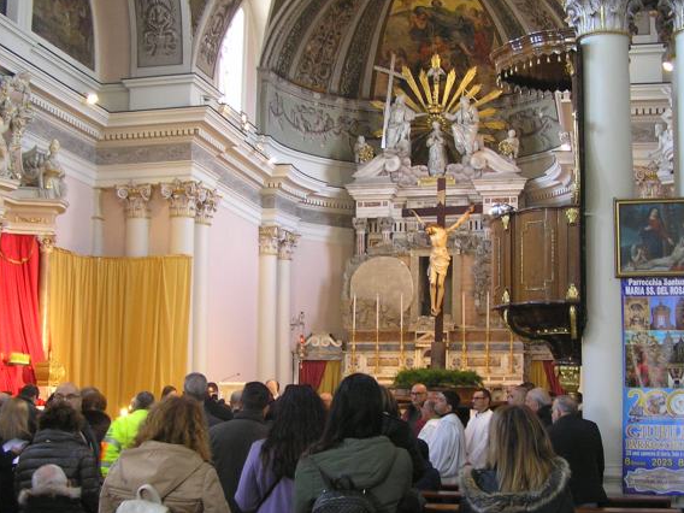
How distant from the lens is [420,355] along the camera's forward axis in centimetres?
2211

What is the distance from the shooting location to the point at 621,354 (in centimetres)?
906

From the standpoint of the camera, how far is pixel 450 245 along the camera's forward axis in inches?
888

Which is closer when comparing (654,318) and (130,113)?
(654,318)

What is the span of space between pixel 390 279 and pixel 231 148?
5.26 m

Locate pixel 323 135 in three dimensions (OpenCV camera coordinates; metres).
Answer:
(-0.45, -2.90, 24.71)

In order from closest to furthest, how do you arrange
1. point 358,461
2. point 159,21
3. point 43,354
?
point 358,461
point 43,354
point 159,21

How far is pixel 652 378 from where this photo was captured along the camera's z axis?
8.97 m

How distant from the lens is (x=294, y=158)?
934 inches

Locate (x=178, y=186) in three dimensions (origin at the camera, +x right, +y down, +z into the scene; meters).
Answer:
(-2.84, -1.23, 18.04)

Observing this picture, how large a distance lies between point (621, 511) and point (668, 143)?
7.70 metres

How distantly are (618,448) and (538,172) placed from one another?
1511 centimetres

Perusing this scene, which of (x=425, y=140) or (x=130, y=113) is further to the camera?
(x=425, y=140)

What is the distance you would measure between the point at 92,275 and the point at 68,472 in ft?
39.3

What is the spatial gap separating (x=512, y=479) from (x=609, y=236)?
561 centimetres

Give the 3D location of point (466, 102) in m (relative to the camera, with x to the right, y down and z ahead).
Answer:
(2.84, -3.49, 23.40)

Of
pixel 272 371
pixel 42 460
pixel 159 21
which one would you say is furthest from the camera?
pixel 272 371

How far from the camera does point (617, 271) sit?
9.08 m

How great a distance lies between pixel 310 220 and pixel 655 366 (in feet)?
51.6

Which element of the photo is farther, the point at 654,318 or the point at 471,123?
the point at 471,123

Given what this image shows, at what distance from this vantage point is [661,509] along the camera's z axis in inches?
281

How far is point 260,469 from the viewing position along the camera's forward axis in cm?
467

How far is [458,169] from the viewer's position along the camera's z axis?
921 inches
